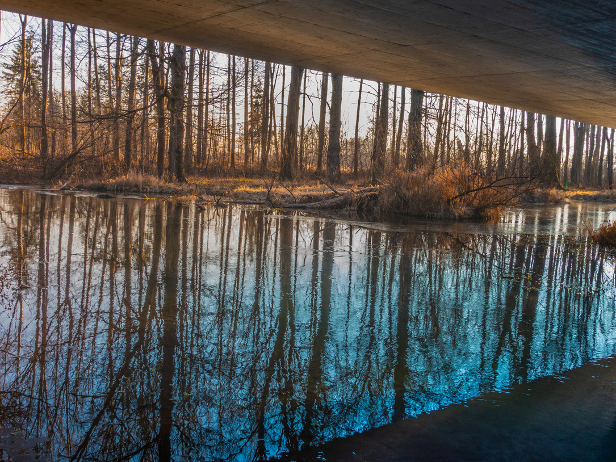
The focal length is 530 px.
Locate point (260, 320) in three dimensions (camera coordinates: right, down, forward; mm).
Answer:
(-436, 830, 4928)

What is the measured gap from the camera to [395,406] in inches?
135

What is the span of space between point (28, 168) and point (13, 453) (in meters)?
25.8

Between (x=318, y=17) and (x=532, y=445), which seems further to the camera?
(x=318, y=17)

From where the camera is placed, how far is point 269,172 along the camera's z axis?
97.7ft

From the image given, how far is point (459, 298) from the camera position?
20.2 feet

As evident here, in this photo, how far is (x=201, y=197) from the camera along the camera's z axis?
60.1 feet

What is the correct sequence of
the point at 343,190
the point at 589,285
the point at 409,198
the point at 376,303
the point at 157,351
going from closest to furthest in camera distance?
the point at 157,351
the point at 376,303
the point at 589,285
the point at 409,198
the point at 343,190

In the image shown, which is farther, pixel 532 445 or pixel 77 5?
pixel 77 5

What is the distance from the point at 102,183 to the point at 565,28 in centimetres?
1953

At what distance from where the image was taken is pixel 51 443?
2.77m

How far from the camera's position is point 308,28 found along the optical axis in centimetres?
558

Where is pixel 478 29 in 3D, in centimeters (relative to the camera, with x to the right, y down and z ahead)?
(166, -195, 509)

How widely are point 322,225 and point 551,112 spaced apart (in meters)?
5.51

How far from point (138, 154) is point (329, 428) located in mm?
31204

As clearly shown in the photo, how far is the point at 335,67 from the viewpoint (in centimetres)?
801

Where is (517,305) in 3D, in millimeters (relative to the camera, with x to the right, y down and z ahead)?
(2368, 841, 6005)

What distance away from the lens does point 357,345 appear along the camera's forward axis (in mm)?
4462

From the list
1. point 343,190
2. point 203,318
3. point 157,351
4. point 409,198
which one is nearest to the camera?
point 157,351

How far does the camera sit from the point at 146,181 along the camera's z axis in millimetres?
20378

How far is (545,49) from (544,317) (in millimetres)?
2863

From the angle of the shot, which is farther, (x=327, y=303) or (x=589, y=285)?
(x=589, y=285)

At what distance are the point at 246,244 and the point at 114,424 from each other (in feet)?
20.6
